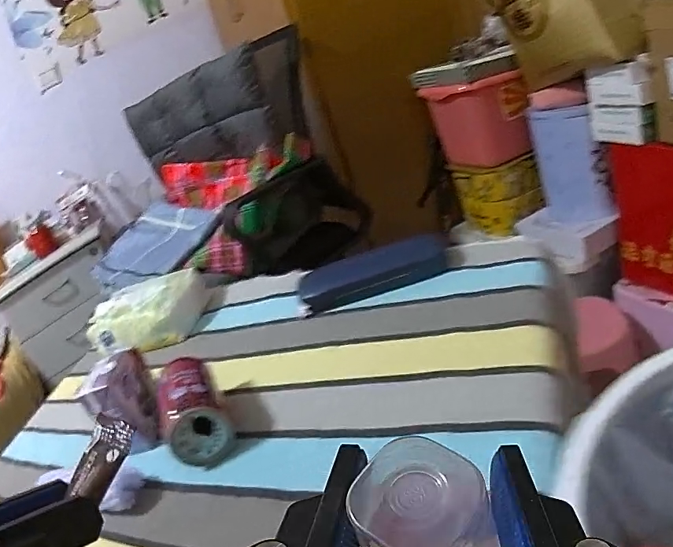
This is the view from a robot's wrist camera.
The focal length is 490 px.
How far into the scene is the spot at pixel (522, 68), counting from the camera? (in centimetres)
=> I'd say 91.0 cm.
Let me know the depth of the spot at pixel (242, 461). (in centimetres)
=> Looks like 30.8 cm.
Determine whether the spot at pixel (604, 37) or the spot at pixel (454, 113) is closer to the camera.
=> Should be the spot at pixel (604, 37).
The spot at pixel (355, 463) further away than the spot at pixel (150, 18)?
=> nope
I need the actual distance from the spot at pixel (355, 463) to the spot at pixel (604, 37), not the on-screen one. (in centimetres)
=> I get 82.2 cm.
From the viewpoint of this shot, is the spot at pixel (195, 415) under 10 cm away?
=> nope
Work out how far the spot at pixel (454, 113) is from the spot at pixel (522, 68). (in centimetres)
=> Estimated: 18.4 cm.
